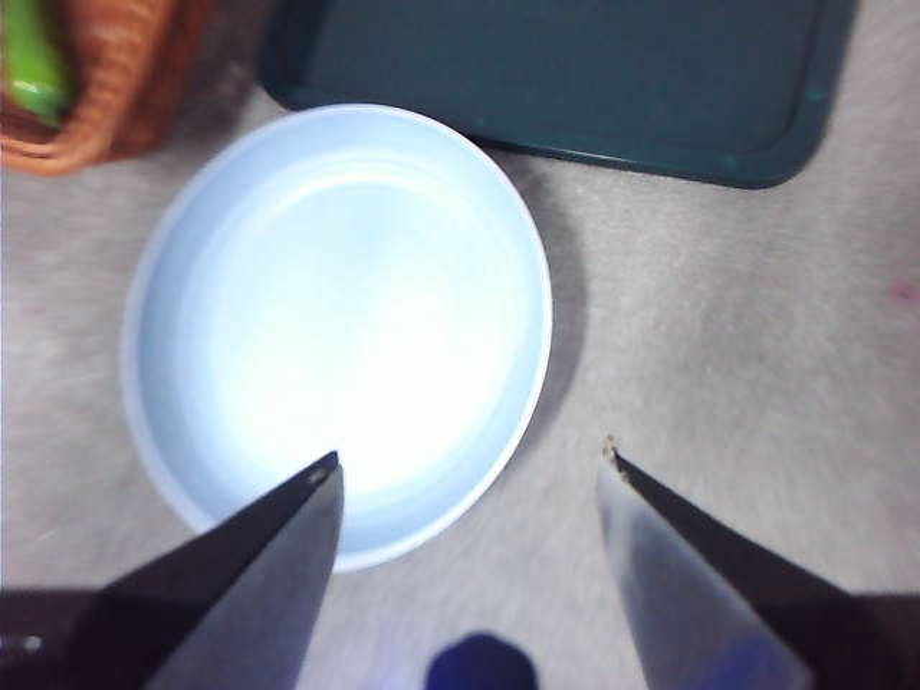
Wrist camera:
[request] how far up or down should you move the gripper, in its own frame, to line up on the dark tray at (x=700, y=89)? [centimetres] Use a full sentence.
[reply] In the gripper's own frame, the vertical correction needed to align with the dark tray at (x=700, y=89) is 7.2 centimeters up.
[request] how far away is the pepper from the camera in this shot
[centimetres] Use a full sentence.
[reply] The camera depth at the pepper is 33.4 centimeters.
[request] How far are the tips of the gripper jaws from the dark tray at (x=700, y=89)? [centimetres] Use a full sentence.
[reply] The gap between the jaw tips and the dark tray is about 22.1 centimeters.
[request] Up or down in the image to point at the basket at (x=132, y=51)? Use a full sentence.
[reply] From the wrist cam's viewpoint, getting the tool on the basket means going up.
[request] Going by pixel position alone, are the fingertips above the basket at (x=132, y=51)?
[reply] Nope.
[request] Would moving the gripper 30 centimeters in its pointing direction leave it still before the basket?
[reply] Nope.
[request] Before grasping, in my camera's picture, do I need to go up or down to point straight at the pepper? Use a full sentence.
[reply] Pointing the TCP at the pepper means moving it in the image up.
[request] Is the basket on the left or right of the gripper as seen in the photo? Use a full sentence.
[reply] The lateral correction needed for the basket is to the left.
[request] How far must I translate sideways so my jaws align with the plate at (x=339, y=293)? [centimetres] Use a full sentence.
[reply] To line the gripper up with the plate at (x=339, y=293), it needs to move 6.2 centimeters to the left.
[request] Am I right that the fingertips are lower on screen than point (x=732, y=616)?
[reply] Nope.
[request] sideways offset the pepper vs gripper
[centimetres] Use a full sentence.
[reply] Compared with the fingertips, the pepper sits off to the side by 22.3 centimeters to the left.
